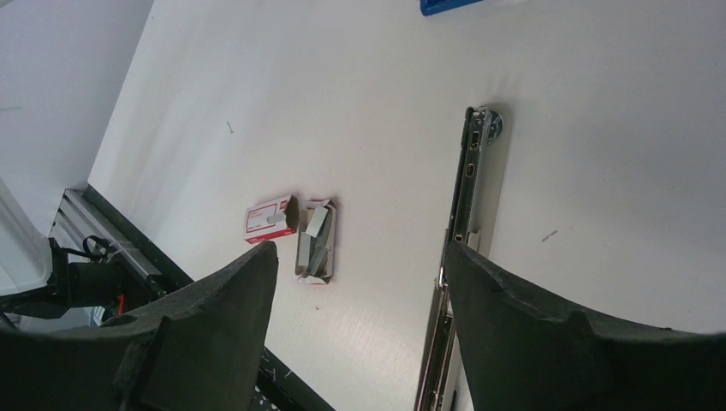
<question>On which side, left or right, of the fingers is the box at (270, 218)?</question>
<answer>left</answer>
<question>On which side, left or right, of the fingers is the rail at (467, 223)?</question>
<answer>right</answer>
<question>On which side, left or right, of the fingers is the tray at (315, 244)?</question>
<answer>left</answer>
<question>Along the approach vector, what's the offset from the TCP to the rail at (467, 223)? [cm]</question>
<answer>7.8</answer>
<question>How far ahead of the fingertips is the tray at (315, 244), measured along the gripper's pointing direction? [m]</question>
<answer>0.120</answer>
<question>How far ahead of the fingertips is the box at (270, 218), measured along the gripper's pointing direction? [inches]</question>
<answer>6.1</answer>
